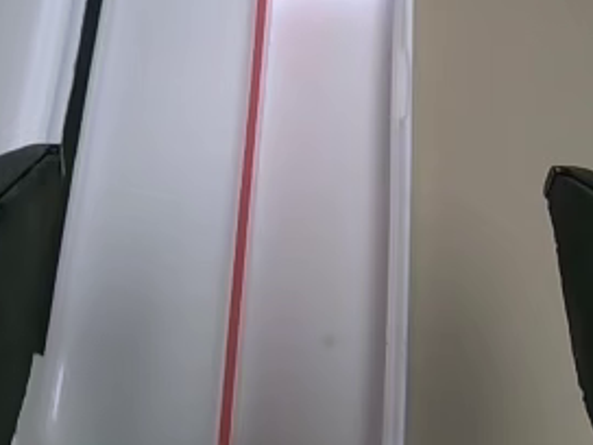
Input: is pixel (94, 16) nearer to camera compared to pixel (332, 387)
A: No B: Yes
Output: A
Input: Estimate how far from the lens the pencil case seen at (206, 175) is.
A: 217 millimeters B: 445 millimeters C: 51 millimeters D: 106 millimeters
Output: A
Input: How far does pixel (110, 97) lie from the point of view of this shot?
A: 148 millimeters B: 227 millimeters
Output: B
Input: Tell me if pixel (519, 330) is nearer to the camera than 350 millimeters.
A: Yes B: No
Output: A
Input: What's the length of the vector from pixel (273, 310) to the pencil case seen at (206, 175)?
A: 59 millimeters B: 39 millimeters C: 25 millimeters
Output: B
